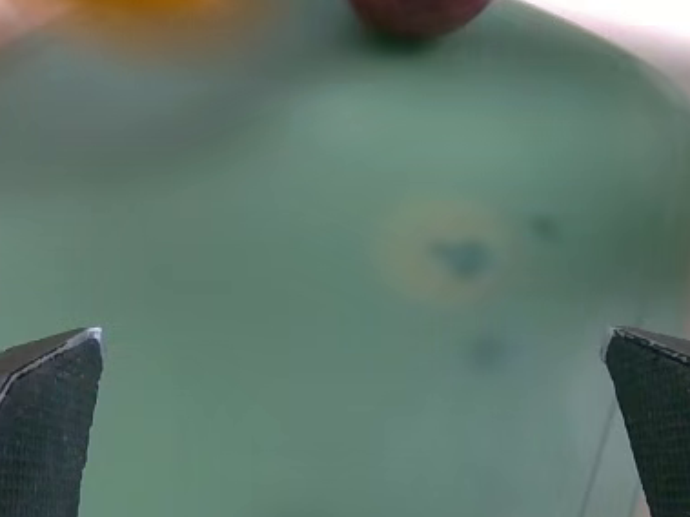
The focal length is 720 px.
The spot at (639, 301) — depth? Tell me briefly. The depth of the spot at (639, 301) is 19.5 cm.
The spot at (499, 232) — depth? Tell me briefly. The depth of the spot at (499, 232) is 20.3 cm.
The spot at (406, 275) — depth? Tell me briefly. The depth of the spot at (406, 275) is 18.5 cm.
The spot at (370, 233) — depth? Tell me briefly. The depth of the spot at (370, 233) is 19.3 cm.
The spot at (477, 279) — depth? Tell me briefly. The depth of the spot at (477, 279) is 18.9 cm.
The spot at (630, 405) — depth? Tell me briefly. The depth of the spot at (630, 405) is 9.7 cm.
